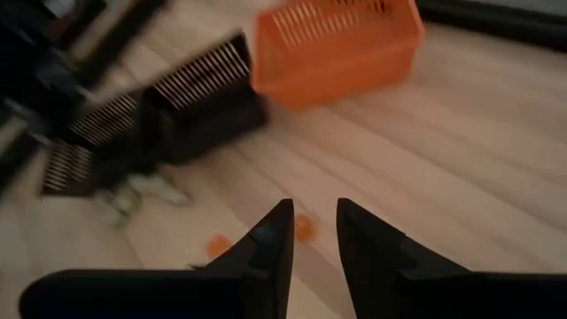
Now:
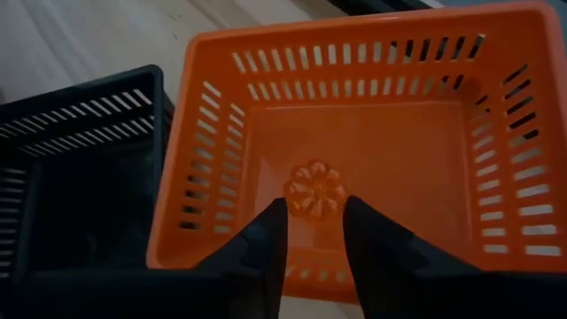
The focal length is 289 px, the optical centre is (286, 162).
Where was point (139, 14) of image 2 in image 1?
[217, 33]
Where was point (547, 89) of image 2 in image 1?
out of view
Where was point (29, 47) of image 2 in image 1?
[158, 67]
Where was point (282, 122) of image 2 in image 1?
[303, 53]
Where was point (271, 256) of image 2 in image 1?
on the gripper
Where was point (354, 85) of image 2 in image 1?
[334, 21]
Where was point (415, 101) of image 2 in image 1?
[367, 22]
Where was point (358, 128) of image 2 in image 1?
[342, 43]
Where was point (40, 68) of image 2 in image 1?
hidden
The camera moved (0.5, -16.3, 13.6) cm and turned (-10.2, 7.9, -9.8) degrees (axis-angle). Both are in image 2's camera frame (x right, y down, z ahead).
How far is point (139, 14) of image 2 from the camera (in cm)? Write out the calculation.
Same point in image 1: (217, 33)
Lens distortion: small
Without the rotation = (217, 33) rotated by (10.2, -7.9, 9.8) degrees = (195, -58)
Shift in y = -58 - 14 = -72 px
Pixels from centre = -58 - 162 = -220 px
Depth = (focal length · move down - pixels from centre · move ahead) / shift = (289 · (-16.3) - (-220) · 13.6) / (-72) = (-4710.7 - (-2992)) / (-72) = -1718.7 / (-72) = 23.9 cm
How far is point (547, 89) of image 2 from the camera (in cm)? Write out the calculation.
Same point in image 1: out of view, so can't triangulate
Depth ≈ 10.2 cm
